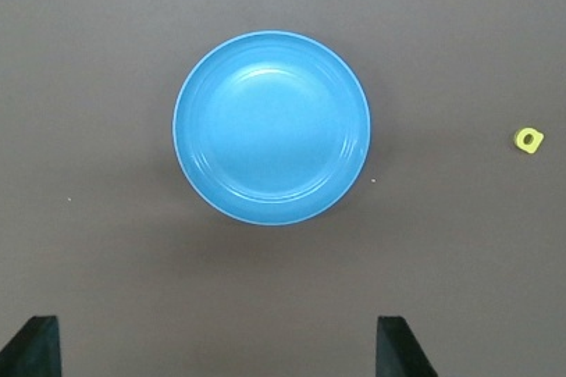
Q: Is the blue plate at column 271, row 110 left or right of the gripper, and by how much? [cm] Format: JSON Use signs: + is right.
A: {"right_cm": 2.9}
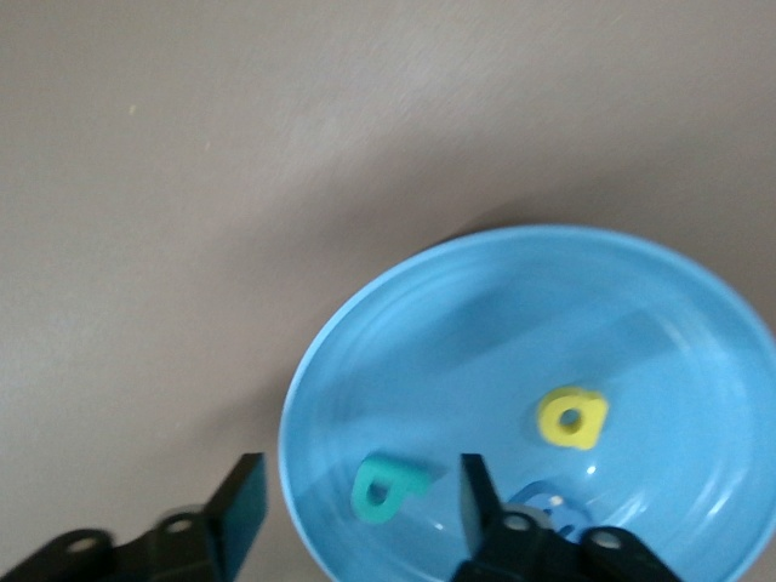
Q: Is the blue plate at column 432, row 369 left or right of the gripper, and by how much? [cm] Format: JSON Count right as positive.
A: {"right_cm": 2.7}
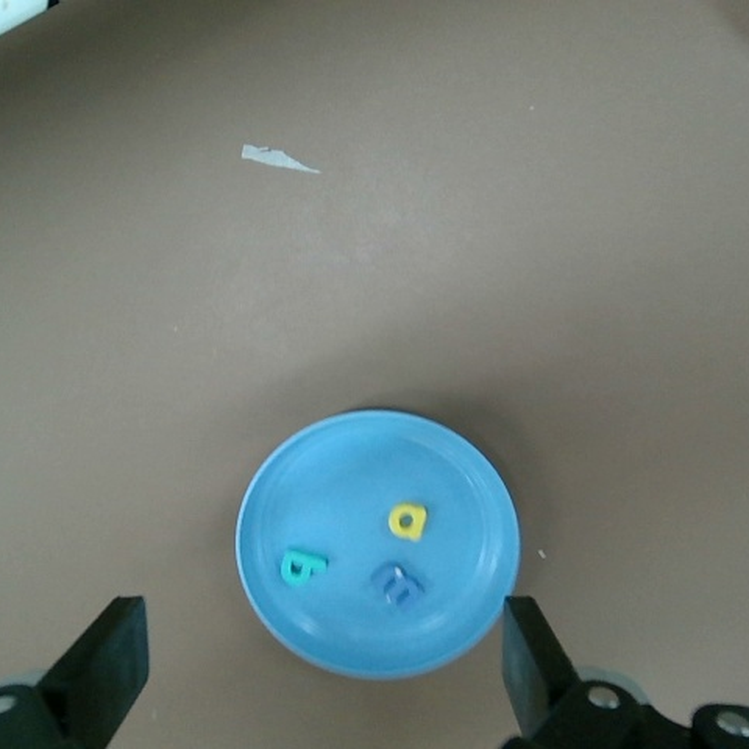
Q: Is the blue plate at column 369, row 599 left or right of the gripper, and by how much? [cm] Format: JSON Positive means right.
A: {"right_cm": 1.3}
